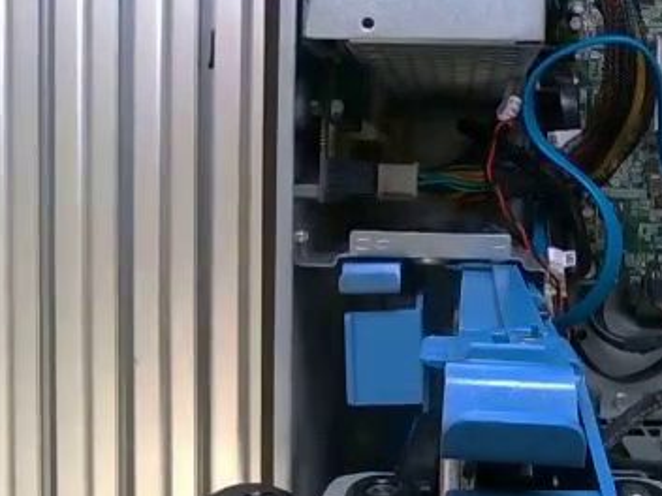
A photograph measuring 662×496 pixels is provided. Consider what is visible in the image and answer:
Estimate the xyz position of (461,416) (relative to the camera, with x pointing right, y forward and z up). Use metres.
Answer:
(0.018, 0.104, -0.024)

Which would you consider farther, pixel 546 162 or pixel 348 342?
pixel 546 162

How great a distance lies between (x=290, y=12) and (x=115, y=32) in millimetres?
210

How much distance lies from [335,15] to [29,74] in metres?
0.240

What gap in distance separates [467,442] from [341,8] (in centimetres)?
12.6

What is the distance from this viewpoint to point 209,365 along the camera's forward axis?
0.381m

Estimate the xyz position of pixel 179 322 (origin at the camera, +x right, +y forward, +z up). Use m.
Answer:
(-0.073, 0.381, -0.036)

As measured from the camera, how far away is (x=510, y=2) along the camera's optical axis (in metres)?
0.184

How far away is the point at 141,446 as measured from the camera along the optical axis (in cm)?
39.0

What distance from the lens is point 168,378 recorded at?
0.385 metres

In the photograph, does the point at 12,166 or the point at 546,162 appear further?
the point at 12,166

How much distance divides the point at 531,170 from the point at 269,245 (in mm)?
110

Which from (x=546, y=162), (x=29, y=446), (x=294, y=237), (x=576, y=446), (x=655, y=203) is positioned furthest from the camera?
(x=29, y=446)

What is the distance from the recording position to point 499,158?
25.9 centimetres

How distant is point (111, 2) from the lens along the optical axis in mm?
371

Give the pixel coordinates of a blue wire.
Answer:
(533, 130)

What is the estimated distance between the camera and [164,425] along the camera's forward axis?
0.388 meters

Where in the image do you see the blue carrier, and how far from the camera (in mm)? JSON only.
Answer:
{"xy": [512, 431], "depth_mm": 102}

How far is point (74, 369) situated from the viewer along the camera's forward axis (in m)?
0.392
